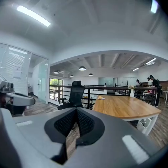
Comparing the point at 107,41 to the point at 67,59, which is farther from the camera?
the point at 67,59

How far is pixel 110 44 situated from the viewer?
4.326 ft

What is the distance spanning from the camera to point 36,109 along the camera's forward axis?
4.207 ft

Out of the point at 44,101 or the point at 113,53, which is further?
the point at 44,101

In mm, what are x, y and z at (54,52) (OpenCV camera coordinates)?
(-1647, -1836, 2211)

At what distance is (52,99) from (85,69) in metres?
2.964

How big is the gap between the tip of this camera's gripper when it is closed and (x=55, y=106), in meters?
2.419

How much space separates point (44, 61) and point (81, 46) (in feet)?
7.396

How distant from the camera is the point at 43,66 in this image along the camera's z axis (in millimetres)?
2116

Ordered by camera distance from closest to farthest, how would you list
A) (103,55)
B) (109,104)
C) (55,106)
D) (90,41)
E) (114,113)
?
(114,113), (109,104), (90,41), (55,106), (103,55)

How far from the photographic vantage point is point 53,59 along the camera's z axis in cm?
217.3

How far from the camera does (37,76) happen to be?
252.2 centimetres

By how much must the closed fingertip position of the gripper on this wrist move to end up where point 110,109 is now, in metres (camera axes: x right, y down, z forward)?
(0.359, 0.267, 0.459)

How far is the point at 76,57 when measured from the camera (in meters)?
1.840

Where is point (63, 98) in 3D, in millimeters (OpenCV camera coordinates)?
(-583, 411, 1287)

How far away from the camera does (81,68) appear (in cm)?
345.9

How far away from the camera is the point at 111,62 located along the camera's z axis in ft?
16.397

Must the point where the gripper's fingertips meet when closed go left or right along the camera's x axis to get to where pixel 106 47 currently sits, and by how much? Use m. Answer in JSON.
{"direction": "right", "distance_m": 0.790}

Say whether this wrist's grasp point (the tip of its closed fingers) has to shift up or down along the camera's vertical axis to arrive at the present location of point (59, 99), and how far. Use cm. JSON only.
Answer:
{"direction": "down", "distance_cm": 36.4}

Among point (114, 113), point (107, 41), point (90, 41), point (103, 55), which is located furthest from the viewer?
point (103, 55)

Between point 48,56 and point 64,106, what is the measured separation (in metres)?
2.619

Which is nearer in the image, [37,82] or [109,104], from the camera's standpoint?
[109,104]

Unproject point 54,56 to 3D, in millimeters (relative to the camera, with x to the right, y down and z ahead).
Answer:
(-1542, -1476, 2160)

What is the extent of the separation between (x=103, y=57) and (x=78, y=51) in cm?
356.9

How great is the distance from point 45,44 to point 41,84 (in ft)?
7.457

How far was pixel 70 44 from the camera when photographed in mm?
1850

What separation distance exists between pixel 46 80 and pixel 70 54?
65.70 inches
